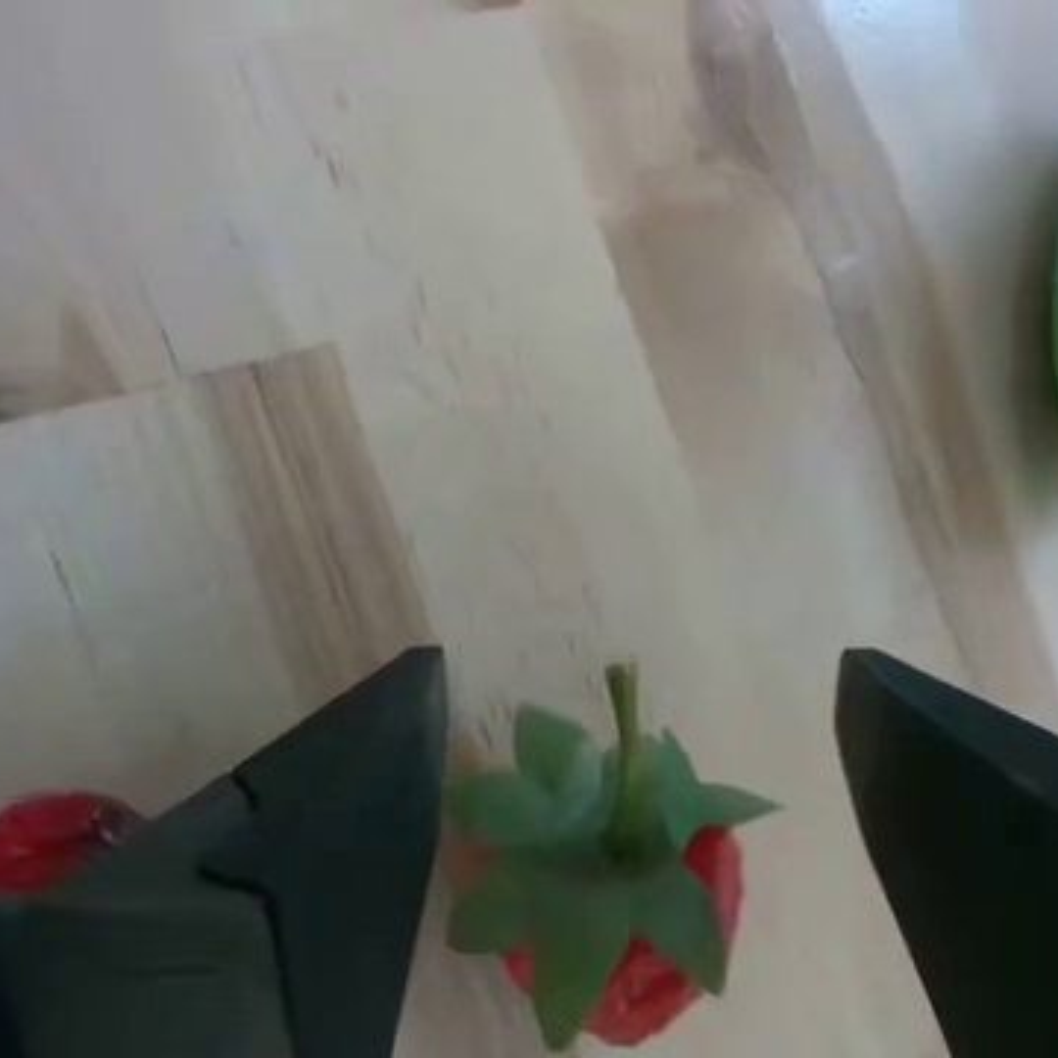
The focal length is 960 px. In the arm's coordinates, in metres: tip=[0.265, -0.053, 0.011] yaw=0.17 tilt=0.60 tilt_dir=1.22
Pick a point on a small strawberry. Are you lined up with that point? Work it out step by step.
Small strawberry: pixel (603, 897)
Where the gripper would land if lowered vertically: (578, 687)
Offset right in the image ~ -0.005 m, ignoring height (the point only appears right of the landing spot because of the viewpoint)
Offset up in the image ~ -0.024 m
Image right, in the arm's axes = (cos(yaw), sin(yaw)) = (cos(0.17), sin(0.17)) = (0.986, 0.169)
Image up, in the arm's axes = (-sin(yaw), cos(yaw)) = (-0.169, 0.986)
Move = offset right * image right + offset up * image up = -0.005 * (0.986, 0.169) + (-0.024) * (-0.169, 0.986) = (-0.001, -0.025) m
Target = tip + move = (0.265, -0.053) + (-0.001, -0.025) = (0.264, -0.078) m
Length of the move = sqrt((-0.001)**2 + (-0.025)**2) = 0.025 m
Lined up (within 0.02 m)? 0.025 >= 0.02, so no
